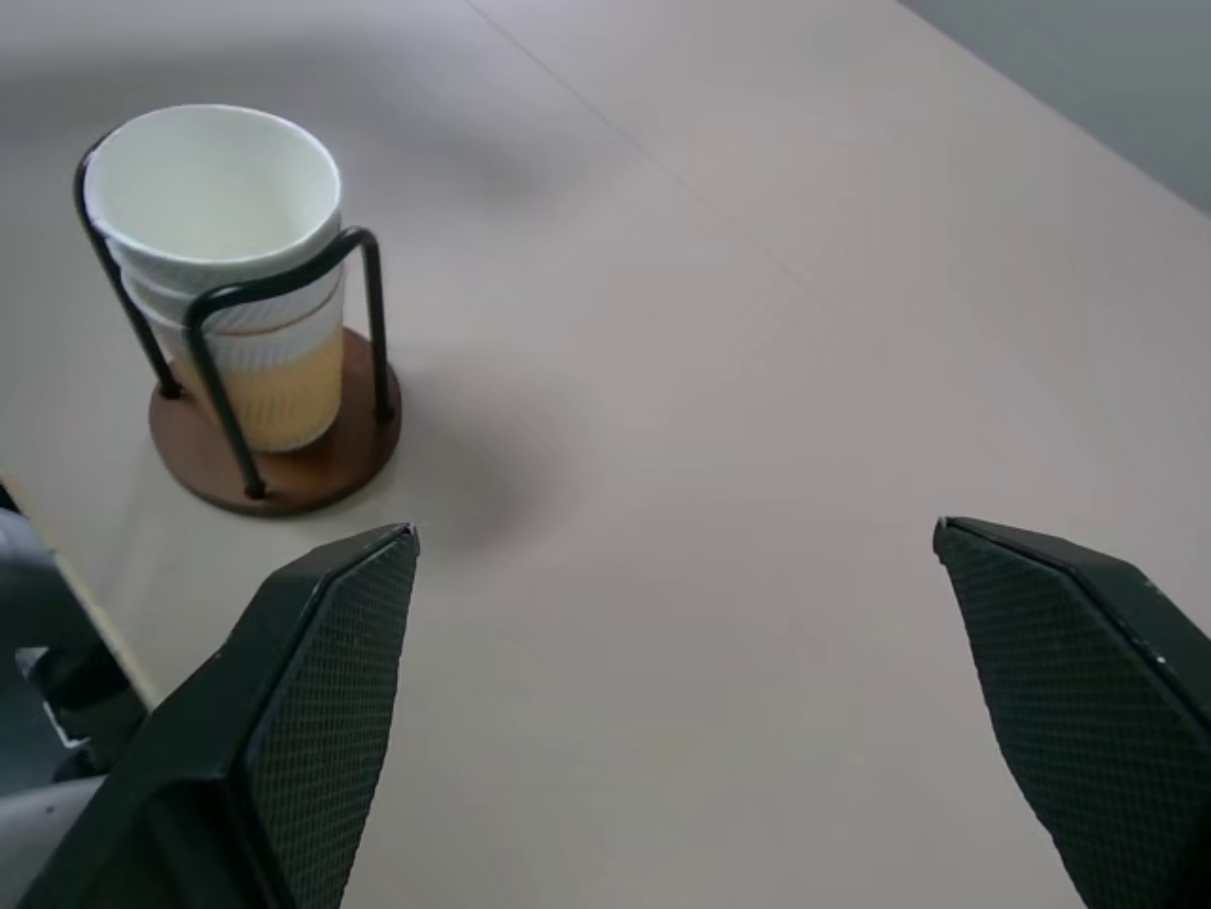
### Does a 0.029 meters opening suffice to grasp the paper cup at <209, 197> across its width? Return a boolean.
false

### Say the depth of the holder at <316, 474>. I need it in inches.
~12.6 inches

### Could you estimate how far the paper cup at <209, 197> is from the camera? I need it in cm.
~24.4 centimeters

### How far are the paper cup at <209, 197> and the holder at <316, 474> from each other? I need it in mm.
~121 millimeters

